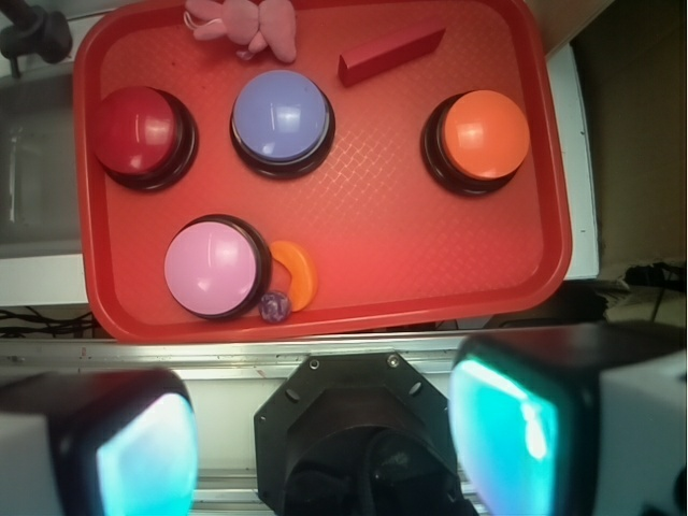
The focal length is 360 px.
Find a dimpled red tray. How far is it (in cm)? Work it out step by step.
Position in the image: (406, 252)
Endpoints: (79, 176), (559, 153)
Apparent span = √((559 - 79)² + (176 - 153)²) = 481 px
Physical span ≈ 41.6 cm
Distance = focal length × physical span / apparent span = 360 × 41.6 / 481 = 31.1 cm
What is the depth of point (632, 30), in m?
0.26
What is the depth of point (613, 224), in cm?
30.7
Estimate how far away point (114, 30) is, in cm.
30.3
